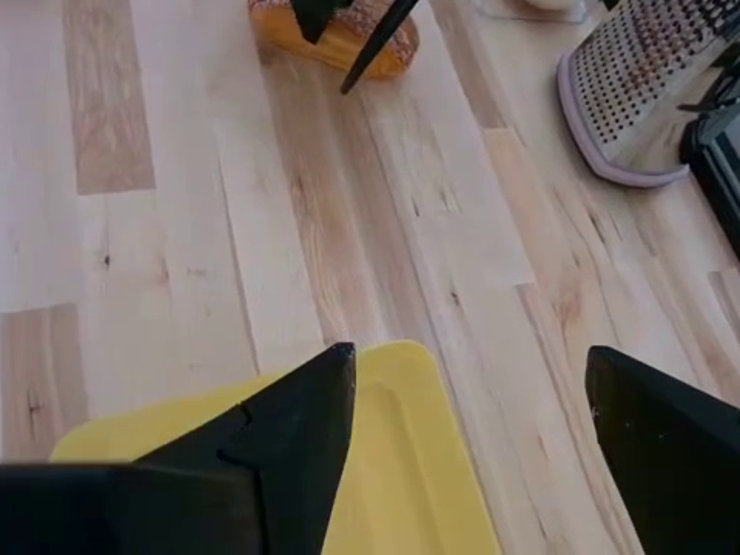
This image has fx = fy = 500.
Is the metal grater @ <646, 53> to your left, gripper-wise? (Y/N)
N

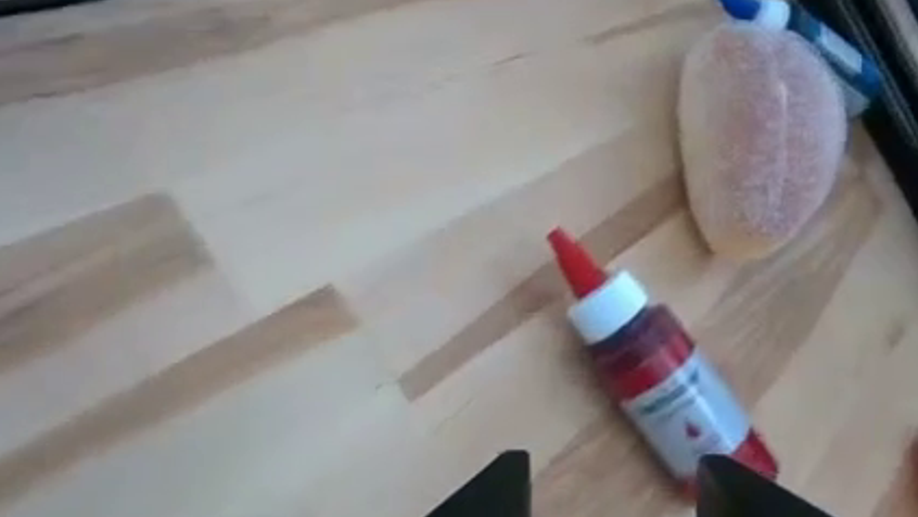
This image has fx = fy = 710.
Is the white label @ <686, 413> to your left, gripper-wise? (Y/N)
N

